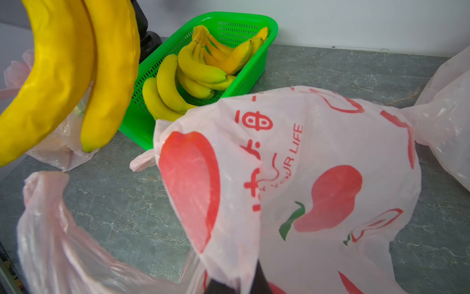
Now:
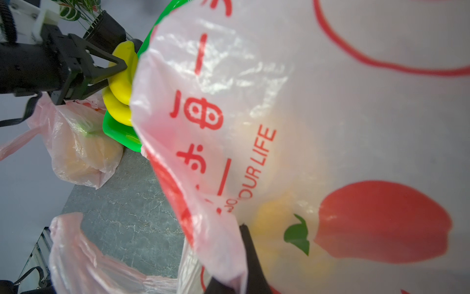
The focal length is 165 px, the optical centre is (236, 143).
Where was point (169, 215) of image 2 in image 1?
[158, 220]
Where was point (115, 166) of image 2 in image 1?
[94, 151]
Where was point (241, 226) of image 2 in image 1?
moved
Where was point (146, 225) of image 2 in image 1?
[128, 225]
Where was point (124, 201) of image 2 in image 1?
[101, 194]
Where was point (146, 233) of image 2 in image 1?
[127, 234]
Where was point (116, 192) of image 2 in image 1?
[91, 181]
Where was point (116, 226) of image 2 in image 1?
[86, 219]
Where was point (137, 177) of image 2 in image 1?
[123, 171]
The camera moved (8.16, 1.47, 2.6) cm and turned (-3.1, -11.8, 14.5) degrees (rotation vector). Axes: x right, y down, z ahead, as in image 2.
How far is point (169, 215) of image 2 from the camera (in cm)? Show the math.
Match in image 1: (158, 220)
Lens distortion: small
With the camera's turn undone = (158, 220) rotated by (3.1, 11.8, -14.5) degrees = (216, 217)
Parallax in x = 216 − 169 = 47 px
Pixels from centre = 216 − 236 = -20 px
Depth = (focal length × move right − pixels from centre × move ahead) / parallax = (165 × 8.16 − (-20) × 2.6) / 47 = (1346.4 − (-52)) / 47 = 1398.4 / 47 = 29.8 cm
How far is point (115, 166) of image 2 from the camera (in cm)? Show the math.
Match in image 1: (94, 151)
Lens distortion: small
With the camera's turn undone = (94, 151) rotated by (3.1, 11.8, -14.5) degrees = (149, 168)
Parallax in x = 149 − 115 = 34 px
Pixels from centre = 149 − 236 = -87 px
Depth = (focal length × move right − pixels from centre × move ahead) / parallax = (165 × 8.16 − (-87) × 2.6) / 34 = (1346.4 − (-226.2)) / 34 = 1572.6 / 34 = 46.3 cm
